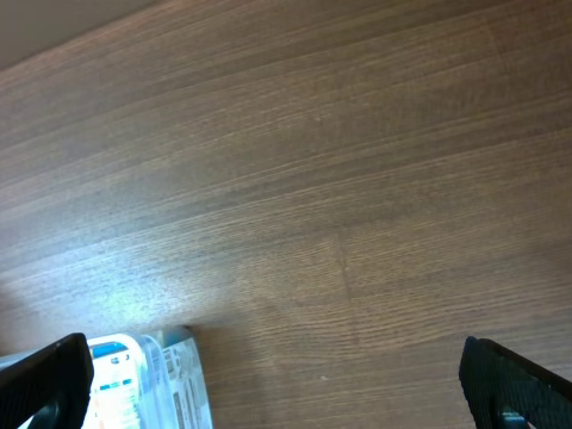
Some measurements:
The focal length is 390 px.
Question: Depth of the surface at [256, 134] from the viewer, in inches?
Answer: It's 14.1 in away.

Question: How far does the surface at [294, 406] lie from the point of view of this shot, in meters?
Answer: It's roughly 0.321 m from the lens.

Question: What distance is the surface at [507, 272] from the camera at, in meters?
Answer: 0.298 m.

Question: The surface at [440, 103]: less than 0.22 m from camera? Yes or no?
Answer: no

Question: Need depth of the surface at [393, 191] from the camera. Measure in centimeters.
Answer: Roughly 32.5 cm from the viewpoint.

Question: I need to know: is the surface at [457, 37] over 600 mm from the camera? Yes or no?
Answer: no

